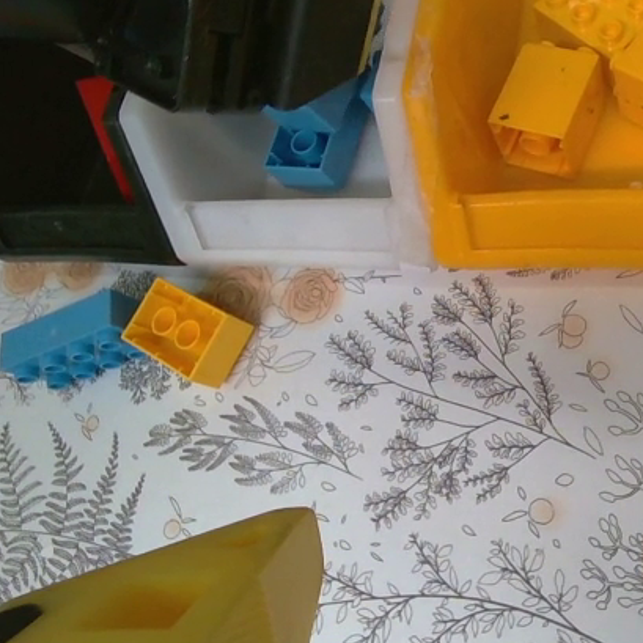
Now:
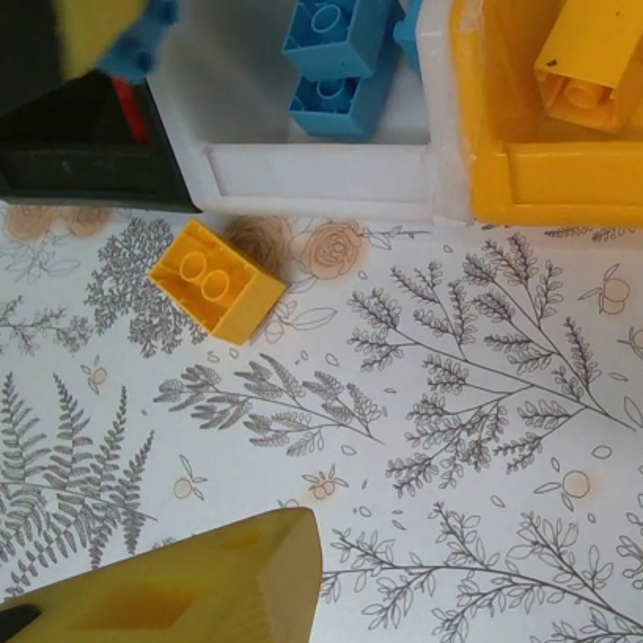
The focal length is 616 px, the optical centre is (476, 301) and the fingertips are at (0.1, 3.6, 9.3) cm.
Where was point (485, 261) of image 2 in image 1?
[452, 302]
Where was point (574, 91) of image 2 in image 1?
[527, 141]
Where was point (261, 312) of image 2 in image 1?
[232, 357]
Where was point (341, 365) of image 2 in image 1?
[320, 405]
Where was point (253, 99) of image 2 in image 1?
[232, 157]
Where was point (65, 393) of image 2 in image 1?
[59, 441]
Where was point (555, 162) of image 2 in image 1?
[507, 211]
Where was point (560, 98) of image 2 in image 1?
[516, 146]
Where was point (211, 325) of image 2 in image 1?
[187, 372]
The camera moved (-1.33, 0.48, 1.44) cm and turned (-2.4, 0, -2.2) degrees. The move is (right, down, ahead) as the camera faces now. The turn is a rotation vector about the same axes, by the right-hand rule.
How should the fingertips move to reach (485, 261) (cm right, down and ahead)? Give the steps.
In image 1: (452, 302)
Lens distortion: small
With the camera's turn undone = (452, 302) rotated by (2.4, 0, 2.2) degrees = (452, 275)
Disparity in x = 452 − 485 = -33 px
Pixels from centre = 452 − 476 = -24 px
Depth = (focal length × move right − pixels from centre × move ahead) ÷ disparity = (616 × (-1.33) − (-24) × 1.44) ÷ (-33) = (-819.28 − (-34.56)) ÷ (-33) = -784.72 ÷ (-33) = 23.8 cm
Right of the camera = (x − centre x) × depth ÷ focal length = (485 − 476) × 23.8 ÷ 616 = 0.3 cm
Down from the camera = (y − centre y) × depth ÷ focal length = (261 − 301) × 23.8 ÷ 616 = -1.5 cm
From the fingertips = (right, down, depth) − fingertips = (0.3, -1.5, 23.8) − (0.1, 3.6, 9.3) = (0.2, -5.1, 14.5) cm
Between the fingers? no
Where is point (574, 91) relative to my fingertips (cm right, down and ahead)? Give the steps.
In image 1: (527, 141)
Lens distortion: small
With the camera's turn undone = (527, 141) rotated by (2.4, 0, 2.2) degrees = (534, 115)
Disparity in x = 534 − 574 = -40 px
Pixels from centre = 534 − 476 = 58 px
Depth = (focal length × move right − pixels from centre × move ahead) ÷ disparity = (616 × (-1.33) − 58 × 1.44) ÷ (-40) = (-819.28 − 83.52) ÷ (-40) = -902.8 ÷ (-40) = 22.6 cm
Right of the camera = (x − centre x) × depth ÷ focal length = (574 − 476) × 22.6 ÷ 616 = 3.6 cm
Down from the camera = (y − centre y) × depth ÷ focal length = (91 − 301) × 22.6 ÷ 616 = -7.7 cm
From the fingertips = (right, down, depth) − fingertips = (3.6, -7.7, 22.6) − (0.1, 3.6, 9.3) = (3.5, -11.3, 13.3) cm
Between the fingers? no
